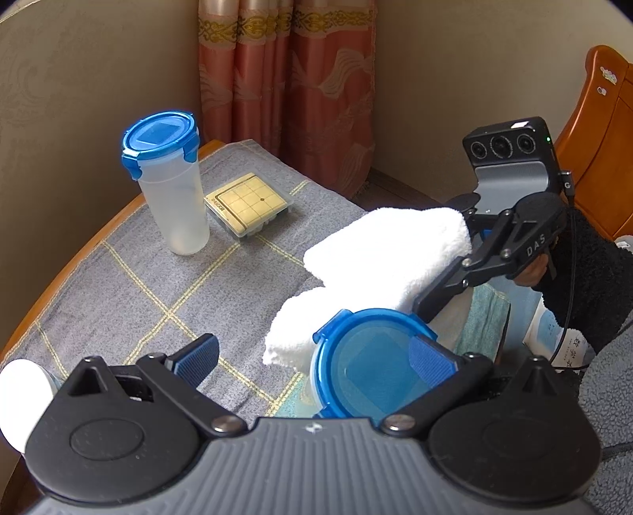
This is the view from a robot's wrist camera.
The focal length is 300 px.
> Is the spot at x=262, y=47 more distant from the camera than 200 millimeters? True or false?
true
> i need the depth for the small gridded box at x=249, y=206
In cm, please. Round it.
about 37 centimeters
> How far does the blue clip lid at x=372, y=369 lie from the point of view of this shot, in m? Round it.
about 0.14 meters
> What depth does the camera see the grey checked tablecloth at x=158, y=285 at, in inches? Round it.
about 13 inches
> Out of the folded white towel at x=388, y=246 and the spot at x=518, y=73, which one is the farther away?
the spot at x=518, y=73
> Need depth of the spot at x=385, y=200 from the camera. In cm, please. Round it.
about 121 centimeters
